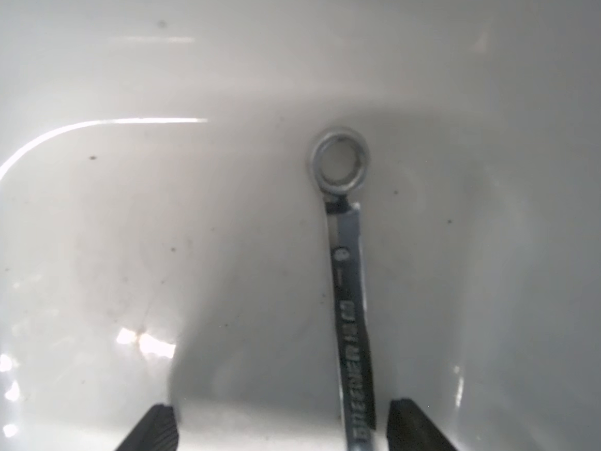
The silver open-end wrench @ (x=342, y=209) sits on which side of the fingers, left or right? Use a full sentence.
To center on the silver open-end wrench @ (x=342, y=209), the arm must translate right.

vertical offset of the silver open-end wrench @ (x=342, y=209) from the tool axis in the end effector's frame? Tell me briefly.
Move the gripper 4.9 cm up.

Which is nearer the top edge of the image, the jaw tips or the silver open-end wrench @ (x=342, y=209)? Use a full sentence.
The silver open-end wrench @ (x=342, y=209) is nearer the top of the image than the jaw tips.

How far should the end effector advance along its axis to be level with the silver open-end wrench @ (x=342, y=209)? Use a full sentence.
In the pointing direction, the distance still to close between the jaws and the silver open-end wrench @ (x=342, y=209) is 1.8 cm.

